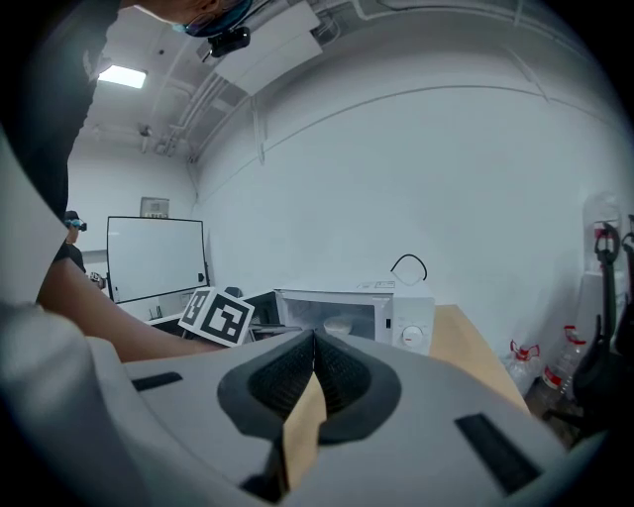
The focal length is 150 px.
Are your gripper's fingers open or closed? Closed, with the tips together.
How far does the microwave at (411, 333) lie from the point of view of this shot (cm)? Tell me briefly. It's 22.9 centimetres away.
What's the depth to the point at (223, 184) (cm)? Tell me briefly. It's roughly 154.1 centimetres from the lens.
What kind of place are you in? I'm in a plain indoor room with white walls and pipes running along the ceiling.
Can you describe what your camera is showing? My gripper's dark fingers point toward a white microwave on a wooden surface, with a person's arm on the left beside black-and-white marker patterns, a whiteboard behind, and plastic bottles on the right.
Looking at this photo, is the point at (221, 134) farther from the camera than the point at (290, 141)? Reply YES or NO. YES.
